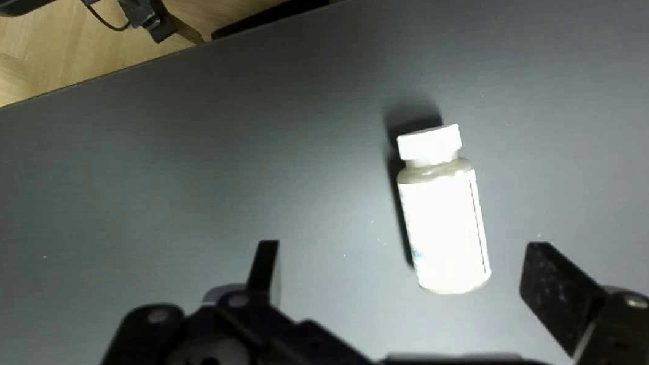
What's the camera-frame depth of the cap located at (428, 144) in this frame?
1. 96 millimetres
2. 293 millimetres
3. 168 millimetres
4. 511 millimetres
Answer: 2
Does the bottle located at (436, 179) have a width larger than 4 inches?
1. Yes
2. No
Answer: 2
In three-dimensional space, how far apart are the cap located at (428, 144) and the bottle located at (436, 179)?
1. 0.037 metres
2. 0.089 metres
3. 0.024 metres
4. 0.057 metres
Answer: 3
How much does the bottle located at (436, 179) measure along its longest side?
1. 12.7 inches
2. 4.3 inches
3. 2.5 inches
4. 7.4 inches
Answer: 2
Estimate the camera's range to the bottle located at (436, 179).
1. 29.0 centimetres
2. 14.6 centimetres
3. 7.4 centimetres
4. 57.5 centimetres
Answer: 1
